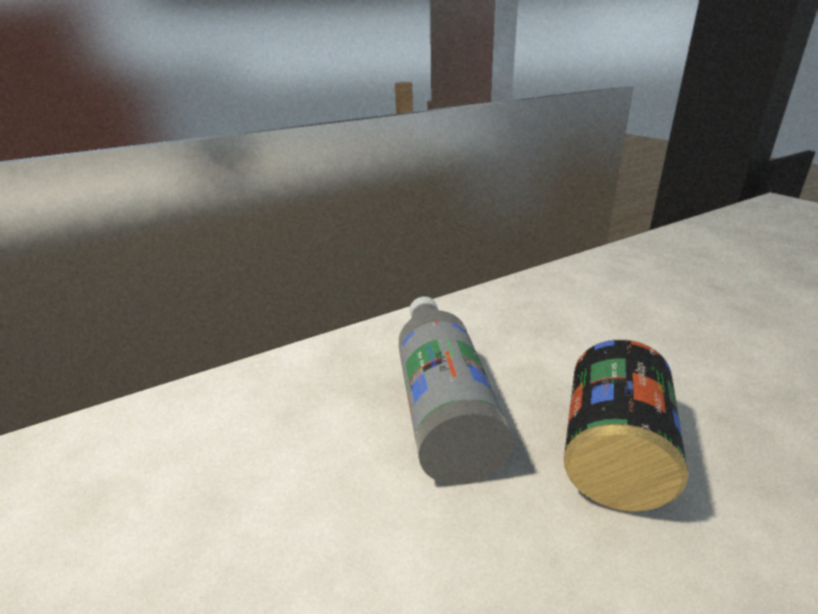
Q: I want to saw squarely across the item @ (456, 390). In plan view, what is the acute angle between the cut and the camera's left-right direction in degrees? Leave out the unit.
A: 6
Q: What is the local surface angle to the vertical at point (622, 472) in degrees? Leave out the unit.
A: 0
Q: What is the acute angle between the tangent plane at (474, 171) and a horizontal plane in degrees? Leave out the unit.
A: 90
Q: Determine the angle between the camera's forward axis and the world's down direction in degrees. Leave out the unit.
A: 61
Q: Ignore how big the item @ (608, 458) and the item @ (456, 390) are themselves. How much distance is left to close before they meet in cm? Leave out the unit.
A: 3.4
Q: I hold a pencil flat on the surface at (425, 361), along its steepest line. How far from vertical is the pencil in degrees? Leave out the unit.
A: 59
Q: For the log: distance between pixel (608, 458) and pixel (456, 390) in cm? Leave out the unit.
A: 10.7
